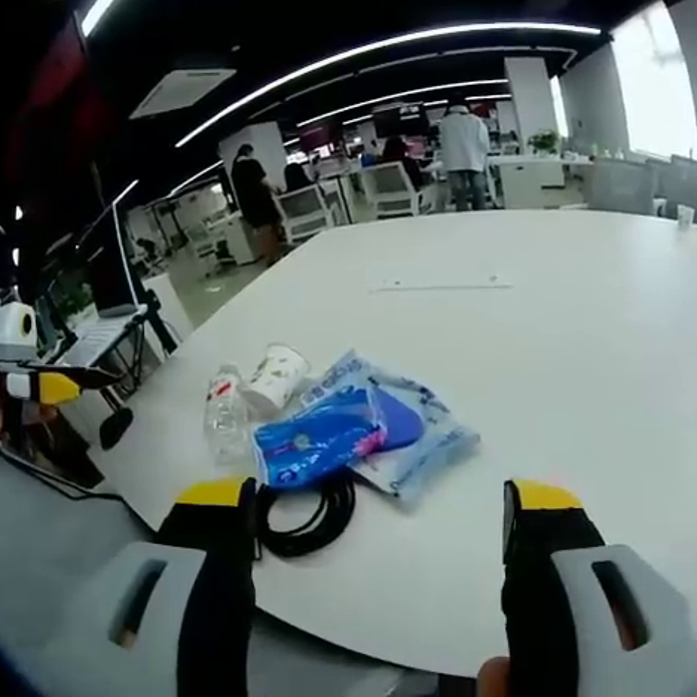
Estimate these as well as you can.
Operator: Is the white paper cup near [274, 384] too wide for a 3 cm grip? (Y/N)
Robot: Y
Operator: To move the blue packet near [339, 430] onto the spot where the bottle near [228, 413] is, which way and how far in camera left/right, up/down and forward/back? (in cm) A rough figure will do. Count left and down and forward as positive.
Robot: 15, 0, 5
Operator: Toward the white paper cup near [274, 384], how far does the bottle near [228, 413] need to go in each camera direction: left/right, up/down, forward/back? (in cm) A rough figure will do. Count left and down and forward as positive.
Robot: -6, -4, 2
